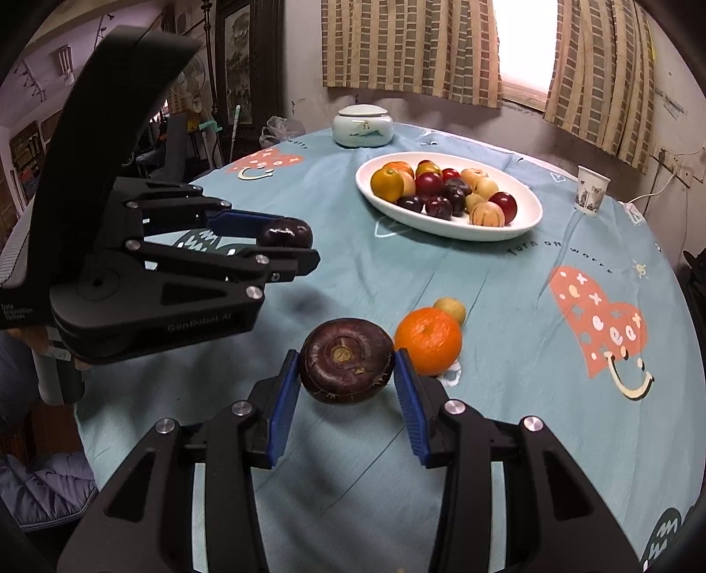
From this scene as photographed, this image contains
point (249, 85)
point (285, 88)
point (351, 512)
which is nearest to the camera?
point (351, 512)

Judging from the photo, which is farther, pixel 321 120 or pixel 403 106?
pixel 321 120

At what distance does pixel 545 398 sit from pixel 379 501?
0.442 feet

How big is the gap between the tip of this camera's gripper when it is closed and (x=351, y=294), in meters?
0.10

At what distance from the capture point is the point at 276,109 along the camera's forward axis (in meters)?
1.38

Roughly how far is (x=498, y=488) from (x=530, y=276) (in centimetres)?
20.3

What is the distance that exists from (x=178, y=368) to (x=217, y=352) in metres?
0.04

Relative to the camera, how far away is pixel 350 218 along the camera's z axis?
12.06 inches

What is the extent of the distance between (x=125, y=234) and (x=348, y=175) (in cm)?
36.5

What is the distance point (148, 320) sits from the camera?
0.213ft

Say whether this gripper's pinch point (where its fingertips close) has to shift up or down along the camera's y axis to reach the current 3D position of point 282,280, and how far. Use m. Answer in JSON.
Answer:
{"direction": "up", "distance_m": 0.041}

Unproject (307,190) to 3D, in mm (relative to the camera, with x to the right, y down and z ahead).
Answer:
(-60, -138, 366)

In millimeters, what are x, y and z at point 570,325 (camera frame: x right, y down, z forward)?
(202, 35, 185)

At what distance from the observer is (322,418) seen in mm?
149

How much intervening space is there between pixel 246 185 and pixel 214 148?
1814 mm

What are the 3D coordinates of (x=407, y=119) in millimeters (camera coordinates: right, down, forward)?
(272, -798, 1090)

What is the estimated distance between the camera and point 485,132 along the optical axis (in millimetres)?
908

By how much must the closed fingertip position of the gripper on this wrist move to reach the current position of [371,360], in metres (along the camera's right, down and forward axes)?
(0.008, -0.006, -0.019)

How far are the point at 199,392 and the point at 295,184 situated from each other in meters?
0.32

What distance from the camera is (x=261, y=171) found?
1.421 ft

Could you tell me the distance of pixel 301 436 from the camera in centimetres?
14.1

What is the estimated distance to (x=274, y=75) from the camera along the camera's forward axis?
1214 mm

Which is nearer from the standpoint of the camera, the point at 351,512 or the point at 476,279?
the point at 351,512

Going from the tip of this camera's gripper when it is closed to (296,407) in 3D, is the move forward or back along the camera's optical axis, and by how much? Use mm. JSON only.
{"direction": "forward", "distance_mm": 25}

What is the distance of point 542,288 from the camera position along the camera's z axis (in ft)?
0.71

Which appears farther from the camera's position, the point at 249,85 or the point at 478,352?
the point at 249,85

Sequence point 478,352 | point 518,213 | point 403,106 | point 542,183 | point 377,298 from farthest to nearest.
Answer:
point 403,106
point 542,183
point 518,213
point 377,298
point 478,352
